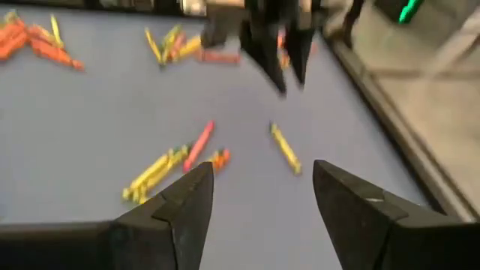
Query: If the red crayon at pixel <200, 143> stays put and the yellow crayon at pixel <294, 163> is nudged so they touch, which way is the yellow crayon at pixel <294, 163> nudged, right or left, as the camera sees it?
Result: left
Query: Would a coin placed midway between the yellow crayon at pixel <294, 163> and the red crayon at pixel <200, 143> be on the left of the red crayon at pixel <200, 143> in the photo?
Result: no
